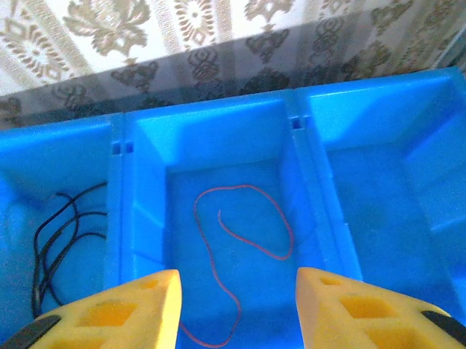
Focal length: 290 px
the wallpaper @ x=78, y=58 target offset from the gripper tips - Left: 144mm, up: 59mm and forward: 211mm.
